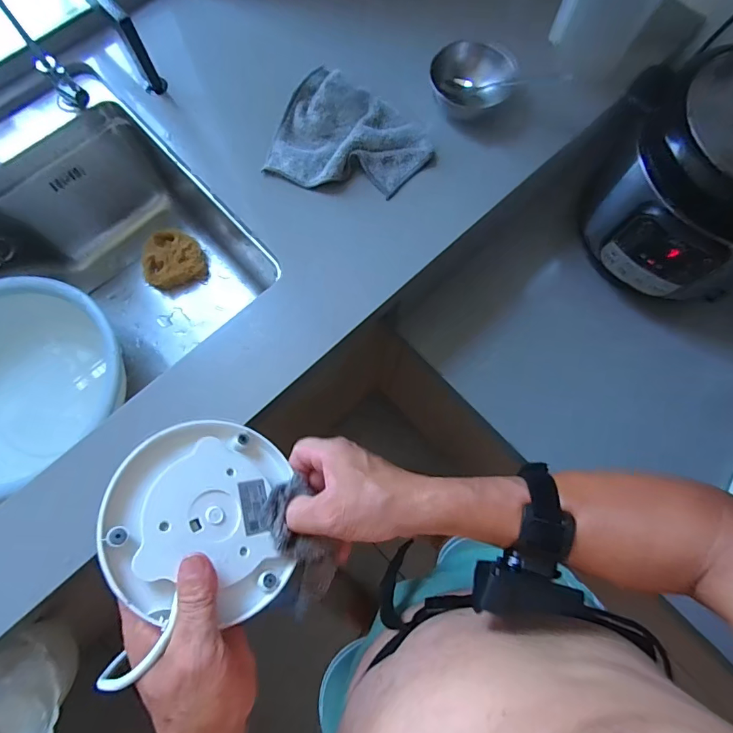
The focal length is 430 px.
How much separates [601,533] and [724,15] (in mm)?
747

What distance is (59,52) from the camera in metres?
0.59

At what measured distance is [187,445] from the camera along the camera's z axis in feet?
1.11

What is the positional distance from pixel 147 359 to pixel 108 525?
507mm

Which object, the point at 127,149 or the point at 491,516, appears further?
the point at 127,149

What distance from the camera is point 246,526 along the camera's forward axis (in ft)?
1.09

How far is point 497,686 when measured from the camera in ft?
0.87

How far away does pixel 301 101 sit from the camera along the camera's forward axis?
57.4 centimetres

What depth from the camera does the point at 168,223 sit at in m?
0.82

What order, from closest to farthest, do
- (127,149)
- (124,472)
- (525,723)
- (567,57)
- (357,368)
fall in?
1. (525,723)
2. (124,472)
3. (567,57)
4. (127,149)
5. (357,368)

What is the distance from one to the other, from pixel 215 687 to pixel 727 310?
0.84m

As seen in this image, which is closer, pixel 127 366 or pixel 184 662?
pixel 184 662

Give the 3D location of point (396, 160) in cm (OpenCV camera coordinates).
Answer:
(4.0, -27.7, 57.8)

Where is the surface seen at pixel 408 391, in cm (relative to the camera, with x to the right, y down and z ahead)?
(12.0, 7.1, 124.4)

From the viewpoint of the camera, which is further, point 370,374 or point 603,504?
point 370,374

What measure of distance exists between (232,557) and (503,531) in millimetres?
202

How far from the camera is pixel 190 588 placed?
0.28 m

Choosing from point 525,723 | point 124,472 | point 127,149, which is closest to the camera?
point 525,723

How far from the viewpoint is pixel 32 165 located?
2.041 ft

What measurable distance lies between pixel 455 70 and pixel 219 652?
0.69 metres

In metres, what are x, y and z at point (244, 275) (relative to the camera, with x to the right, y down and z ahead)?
(-0.217, -0.161, 0.765)

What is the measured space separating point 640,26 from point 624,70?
6.5 centimetres

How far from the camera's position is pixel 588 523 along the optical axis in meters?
0.31
